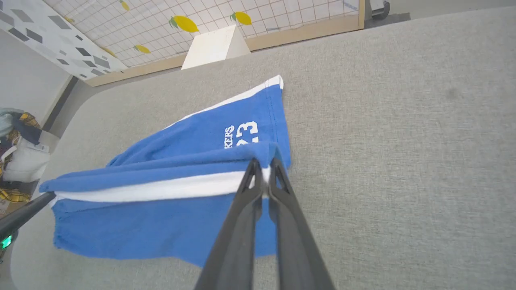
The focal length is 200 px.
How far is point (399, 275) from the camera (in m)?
0.154
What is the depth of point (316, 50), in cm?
30.6
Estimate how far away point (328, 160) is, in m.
0.212
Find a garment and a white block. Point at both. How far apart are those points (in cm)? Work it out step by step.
Garment: at (140, 208), depth ≈ 23.4 cm
White block: at (217, 45), depth ≈ 80.3 cm
Difference in the image plane ≈ 47.6 cm
Depth difference = 80.3 - 23.4 = 56.9 cm
Straight-line distance = √(difference in the image plane² + depth difference²) = √(47.6² + 56.9²) = 74.2 cm
